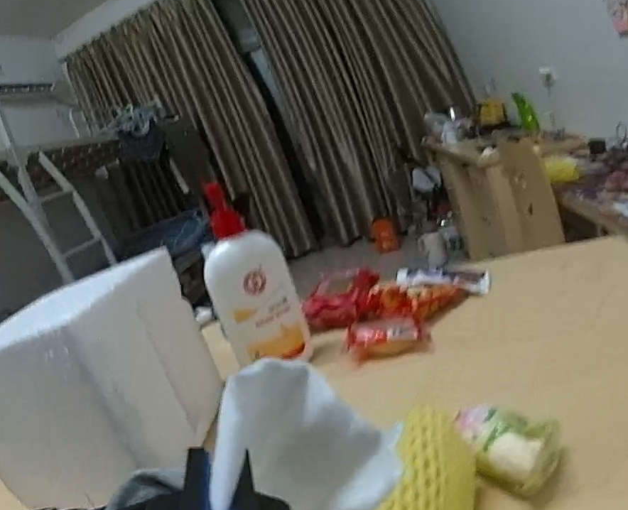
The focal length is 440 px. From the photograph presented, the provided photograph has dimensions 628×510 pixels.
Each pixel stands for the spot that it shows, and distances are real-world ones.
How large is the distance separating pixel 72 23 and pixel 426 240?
3.672 meters

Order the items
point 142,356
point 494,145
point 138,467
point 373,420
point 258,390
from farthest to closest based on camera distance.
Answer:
1. point 494,145
2. point 373,420
3. point 142,356
4. point 138,467
5. point 258,390

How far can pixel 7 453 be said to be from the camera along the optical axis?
0.766 feet

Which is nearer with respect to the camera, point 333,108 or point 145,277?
point 145,277

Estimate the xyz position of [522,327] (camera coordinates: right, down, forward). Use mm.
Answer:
(192, 54, 361)

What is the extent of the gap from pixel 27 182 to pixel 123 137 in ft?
3.388

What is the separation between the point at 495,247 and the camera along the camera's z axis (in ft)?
5.492

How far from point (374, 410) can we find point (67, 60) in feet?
14.386

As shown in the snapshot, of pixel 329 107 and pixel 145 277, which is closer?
pixel 145 277

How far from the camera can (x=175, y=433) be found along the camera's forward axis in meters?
0.281

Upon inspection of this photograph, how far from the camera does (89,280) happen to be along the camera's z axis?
0.379m

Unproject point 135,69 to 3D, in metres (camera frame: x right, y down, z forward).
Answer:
(-1.442, -1.718, 3.397)

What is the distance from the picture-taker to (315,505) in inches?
4.42

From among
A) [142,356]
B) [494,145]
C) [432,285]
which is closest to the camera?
[142,356]

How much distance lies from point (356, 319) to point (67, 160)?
268.2 cm

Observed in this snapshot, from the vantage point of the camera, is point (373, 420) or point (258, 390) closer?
point (258, 390)

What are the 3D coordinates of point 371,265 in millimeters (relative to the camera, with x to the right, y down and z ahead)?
(394, 61, 2968)

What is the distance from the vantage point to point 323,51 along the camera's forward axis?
10.485 ft

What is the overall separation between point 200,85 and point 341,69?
1148mm

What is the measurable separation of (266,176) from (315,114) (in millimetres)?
664

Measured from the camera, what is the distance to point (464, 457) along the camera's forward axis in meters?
0.185

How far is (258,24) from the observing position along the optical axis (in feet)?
10.444

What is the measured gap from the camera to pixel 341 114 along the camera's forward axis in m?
3.289
